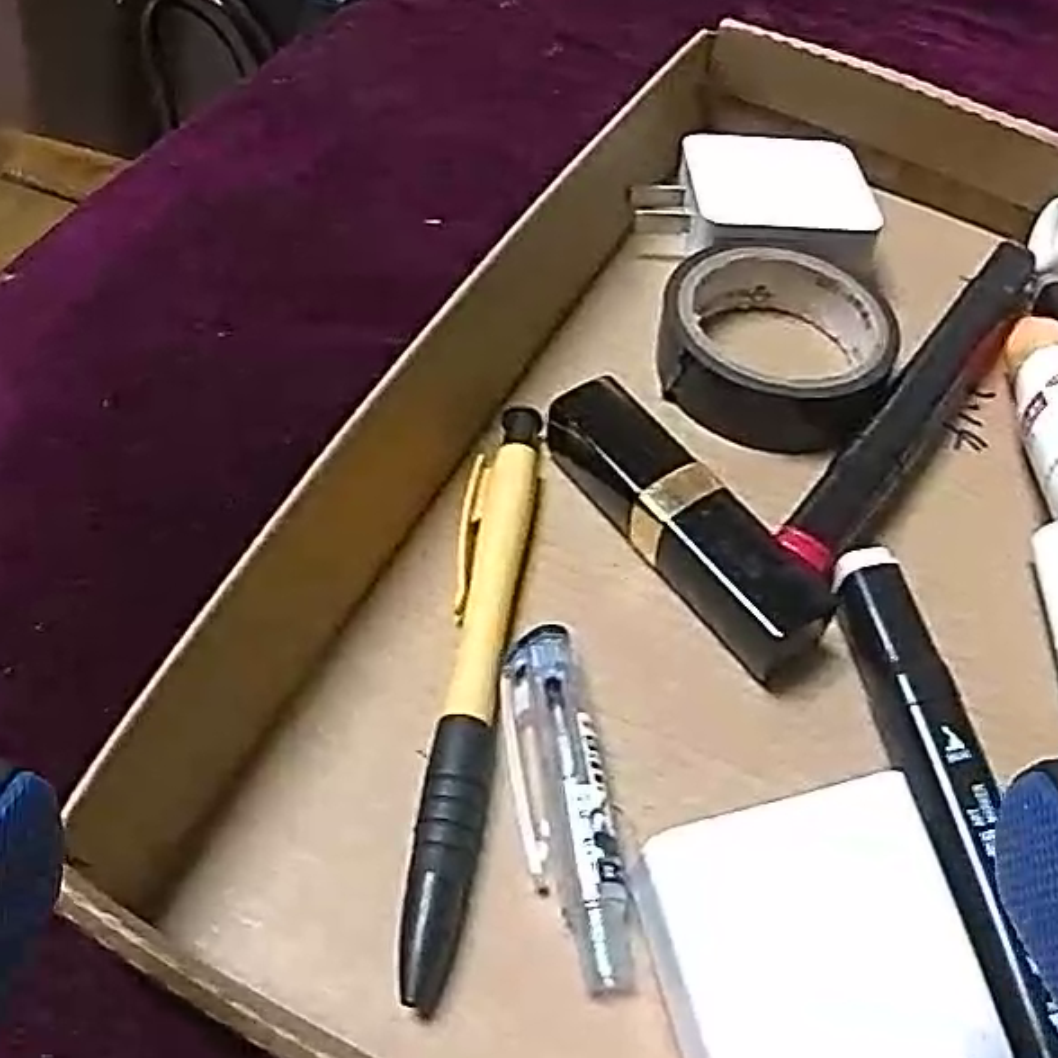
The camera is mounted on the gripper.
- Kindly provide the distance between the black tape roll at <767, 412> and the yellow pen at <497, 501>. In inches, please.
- 2.5 inches
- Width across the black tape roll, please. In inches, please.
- 2.1 inches
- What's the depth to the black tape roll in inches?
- 9.3 inches
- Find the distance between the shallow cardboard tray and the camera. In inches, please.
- 7.1 inches
